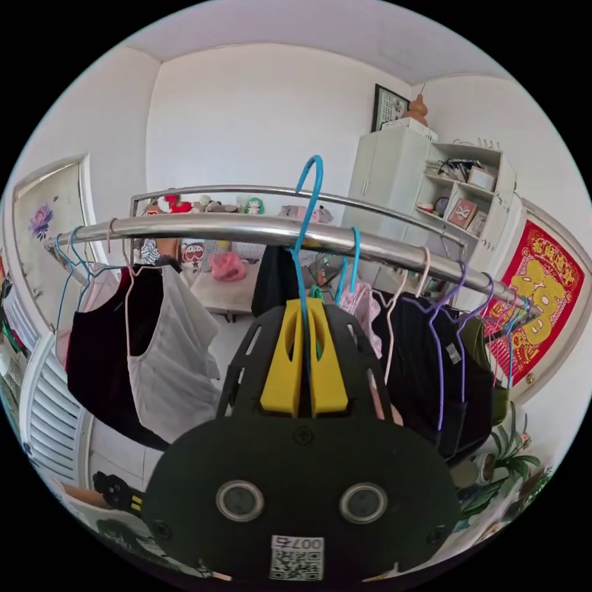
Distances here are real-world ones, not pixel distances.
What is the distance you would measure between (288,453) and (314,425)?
0.012 m

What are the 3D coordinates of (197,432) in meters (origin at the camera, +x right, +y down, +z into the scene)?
(-0.034, 0.045, 0.042)

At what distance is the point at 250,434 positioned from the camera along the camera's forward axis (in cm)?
4.3

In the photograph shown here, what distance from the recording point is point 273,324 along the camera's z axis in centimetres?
9.4

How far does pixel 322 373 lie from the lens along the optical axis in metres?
0.068

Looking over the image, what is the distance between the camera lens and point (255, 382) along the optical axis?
0.065 metres

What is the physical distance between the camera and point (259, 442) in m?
0.041

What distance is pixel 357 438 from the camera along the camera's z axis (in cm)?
4.0

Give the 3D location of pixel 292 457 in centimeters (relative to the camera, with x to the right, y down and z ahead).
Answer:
(-0.1, 4.6, 3.7)

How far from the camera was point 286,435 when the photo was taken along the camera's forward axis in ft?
0.140

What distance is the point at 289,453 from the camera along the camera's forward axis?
3.8 centimetres

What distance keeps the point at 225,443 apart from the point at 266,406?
0.021 meters

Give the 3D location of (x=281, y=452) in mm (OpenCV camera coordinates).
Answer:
(-4, 46, 38)

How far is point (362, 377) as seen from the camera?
6.5 centimetres
